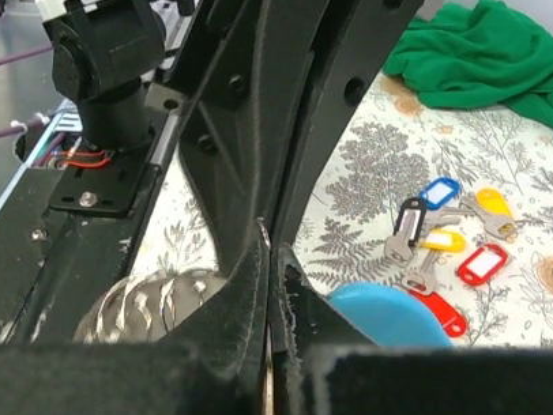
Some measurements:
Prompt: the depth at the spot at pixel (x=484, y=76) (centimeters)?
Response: 54.9 centimeters

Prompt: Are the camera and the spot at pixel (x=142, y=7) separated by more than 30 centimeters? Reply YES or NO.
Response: YES

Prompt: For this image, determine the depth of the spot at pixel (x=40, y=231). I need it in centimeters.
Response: 43.4 centimeters

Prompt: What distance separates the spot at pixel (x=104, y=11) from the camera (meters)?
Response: 0.396 meters

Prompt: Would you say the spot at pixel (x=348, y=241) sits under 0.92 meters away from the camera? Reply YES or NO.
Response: YES

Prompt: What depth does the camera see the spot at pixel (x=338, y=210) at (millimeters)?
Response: 462 millimeters

